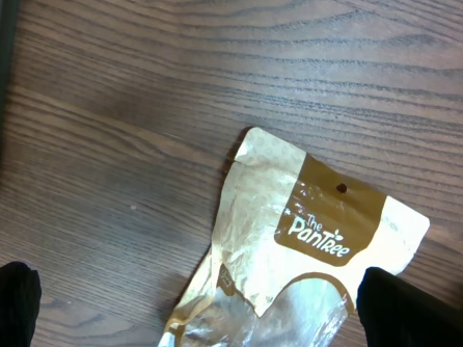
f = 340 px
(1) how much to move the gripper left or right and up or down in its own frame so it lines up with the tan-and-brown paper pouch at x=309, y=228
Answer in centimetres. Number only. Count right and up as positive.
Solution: (+7.8, -6.7)
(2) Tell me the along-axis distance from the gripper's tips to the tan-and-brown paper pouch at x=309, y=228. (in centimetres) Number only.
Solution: 11.3
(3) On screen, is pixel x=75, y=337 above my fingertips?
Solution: no
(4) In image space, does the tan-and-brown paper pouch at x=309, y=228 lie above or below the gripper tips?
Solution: above
